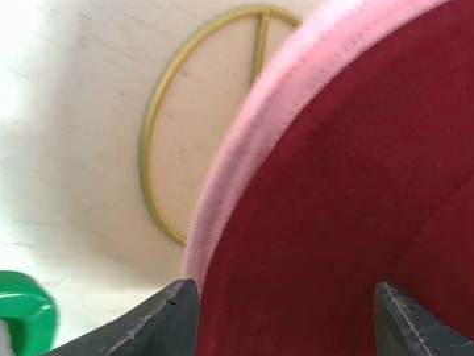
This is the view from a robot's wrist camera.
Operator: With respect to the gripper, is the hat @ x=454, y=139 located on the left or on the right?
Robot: Right.
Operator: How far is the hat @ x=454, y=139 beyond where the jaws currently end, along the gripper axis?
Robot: 3.9 cm.
